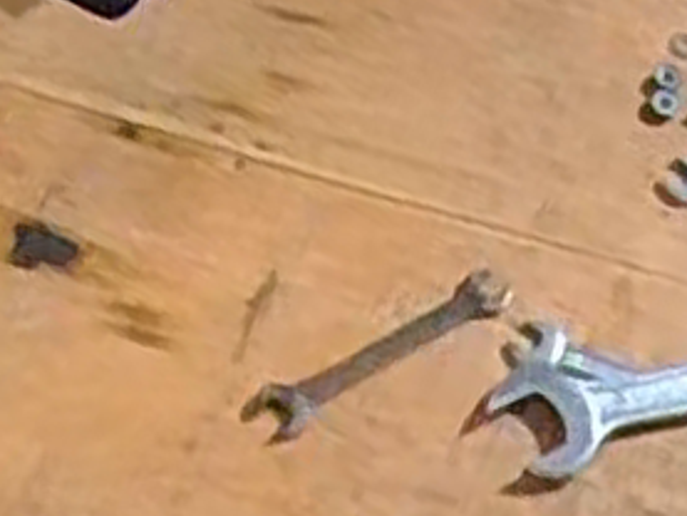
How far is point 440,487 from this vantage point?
82.2cm

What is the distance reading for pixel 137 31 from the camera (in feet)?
3.07

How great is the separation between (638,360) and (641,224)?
0.256 ft

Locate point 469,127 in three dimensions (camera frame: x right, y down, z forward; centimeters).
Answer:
(7.1, -7.3, 92.4)

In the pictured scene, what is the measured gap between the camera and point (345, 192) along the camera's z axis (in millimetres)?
896

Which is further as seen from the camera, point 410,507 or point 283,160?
point 283,160

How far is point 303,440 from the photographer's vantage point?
32.75 inches

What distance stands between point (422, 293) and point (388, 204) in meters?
0.06

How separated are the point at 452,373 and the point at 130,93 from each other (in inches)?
9.51

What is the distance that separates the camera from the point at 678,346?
0.86 m

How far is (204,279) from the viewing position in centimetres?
87.6

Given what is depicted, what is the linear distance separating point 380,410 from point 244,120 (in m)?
0.19

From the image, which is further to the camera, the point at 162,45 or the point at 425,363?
the point at 162,45

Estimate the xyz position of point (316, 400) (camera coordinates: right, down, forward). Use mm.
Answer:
(-13, 71, 843)

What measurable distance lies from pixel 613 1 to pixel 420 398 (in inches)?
11.11

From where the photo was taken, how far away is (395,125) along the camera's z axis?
0.92m

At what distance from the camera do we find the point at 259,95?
928 millimetres

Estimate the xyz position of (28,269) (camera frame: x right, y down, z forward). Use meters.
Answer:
(-0.164, 0.005, 0.880)

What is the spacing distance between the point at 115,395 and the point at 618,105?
31.8 cm

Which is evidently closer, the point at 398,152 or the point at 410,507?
the point at 410,507

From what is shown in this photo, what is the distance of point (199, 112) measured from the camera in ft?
3.01
